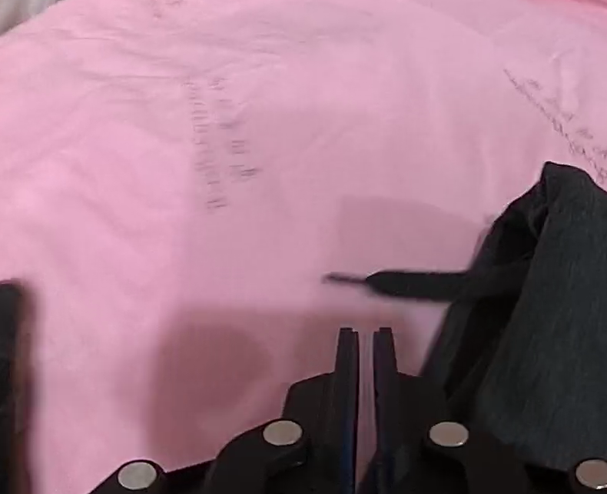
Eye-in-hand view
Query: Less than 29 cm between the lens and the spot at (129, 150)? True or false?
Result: true
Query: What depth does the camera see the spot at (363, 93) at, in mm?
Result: 261 mm
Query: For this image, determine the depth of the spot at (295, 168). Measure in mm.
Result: 221 mm
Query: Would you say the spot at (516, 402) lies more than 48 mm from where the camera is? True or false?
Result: true
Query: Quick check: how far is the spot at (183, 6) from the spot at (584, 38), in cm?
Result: 34.2 cm
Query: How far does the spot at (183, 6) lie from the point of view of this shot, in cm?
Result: 34.1 cm
